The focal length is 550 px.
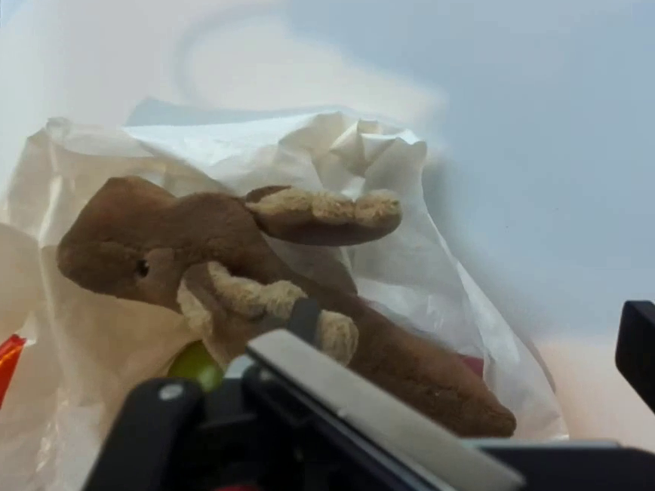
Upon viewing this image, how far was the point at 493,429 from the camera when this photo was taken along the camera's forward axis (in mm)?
206

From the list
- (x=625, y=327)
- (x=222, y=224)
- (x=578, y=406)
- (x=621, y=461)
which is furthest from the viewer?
(x=578, y=406)

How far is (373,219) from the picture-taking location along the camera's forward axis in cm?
20.5

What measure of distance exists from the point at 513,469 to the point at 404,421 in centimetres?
1.8

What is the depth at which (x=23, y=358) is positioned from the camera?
278 millimetres

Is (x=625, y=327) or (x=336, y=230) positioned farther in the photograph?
(x=336, y=230)

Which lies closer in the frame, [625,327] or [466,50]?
[625,327]

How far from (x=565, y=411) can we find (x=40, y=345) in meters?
0.267

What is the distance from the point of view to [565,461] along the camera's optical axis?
87 mm

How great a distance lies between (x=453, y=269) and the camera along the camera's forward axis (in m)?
0.270

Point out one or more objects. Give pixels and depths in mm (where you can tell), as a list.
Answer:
- crumpled white bag (244,148)
- brown plush animal (183,238): 208 mm

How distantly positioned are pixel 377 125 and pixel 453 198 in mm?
54

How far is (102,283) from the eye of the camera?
21.6 centimetres

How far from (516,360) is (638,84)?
0.139 meters

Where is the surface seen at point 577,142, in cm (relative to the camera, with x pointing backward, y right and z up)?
(-25.1, 11.7, 4.8)

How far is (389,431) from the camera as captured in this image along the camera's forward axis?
0.086 metres

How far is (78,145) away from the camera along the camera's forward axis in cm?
25.1

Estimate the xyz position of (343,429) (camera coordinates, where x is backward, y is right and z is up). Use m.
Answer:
(-0.087, 0.003, -0.029)
